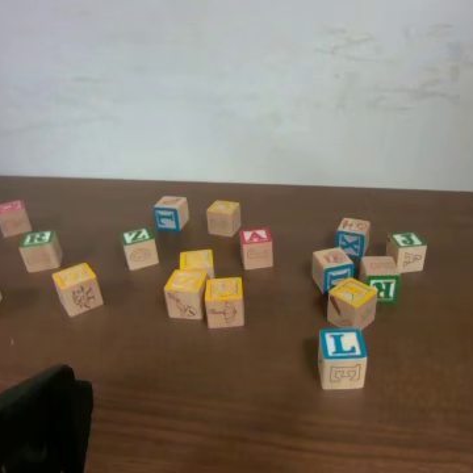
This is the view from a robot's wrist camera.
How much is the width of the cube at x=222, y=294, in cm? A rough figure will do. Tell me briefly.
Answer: Maybe 3 centimetres.
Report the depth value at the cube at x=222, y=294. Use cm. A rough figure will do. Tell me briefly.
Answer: Approximately 35 centimetres.
